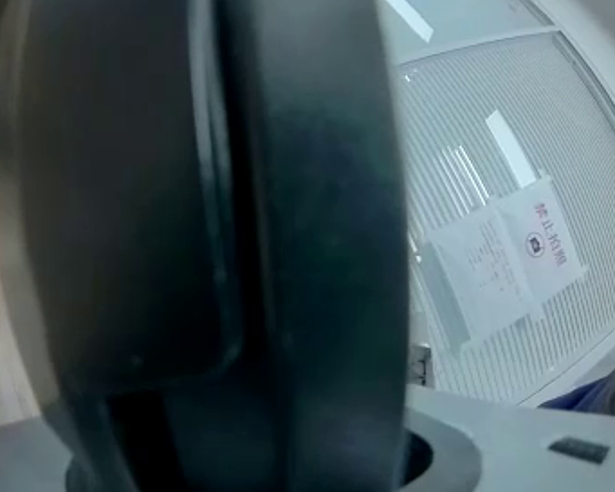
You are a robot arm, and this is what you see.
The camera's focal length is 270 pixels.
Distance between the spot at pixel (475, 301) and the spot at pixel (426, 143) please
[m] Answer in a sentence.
The vector from the spot at pixel (475, 301) to the spot at pixel (426, 143) has a length of 0.464 m.
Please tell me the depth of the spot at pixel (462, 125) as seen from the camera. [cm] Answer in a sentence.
From the viewpoint of this photo, the spot at pixel (462, 125) is 77.1 cm away.
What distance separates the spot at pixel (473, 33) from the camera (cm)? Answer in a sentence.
In this image, the depth of the spot at pixel (473, 33) is roughly 85.1 cm.
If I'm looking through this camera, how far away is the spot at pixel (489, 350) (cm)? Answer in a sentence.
From where the picture was taken, the spot at pixel (489, 350) is about 66.7 cm away.
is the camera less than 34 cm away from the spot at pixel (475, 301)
no
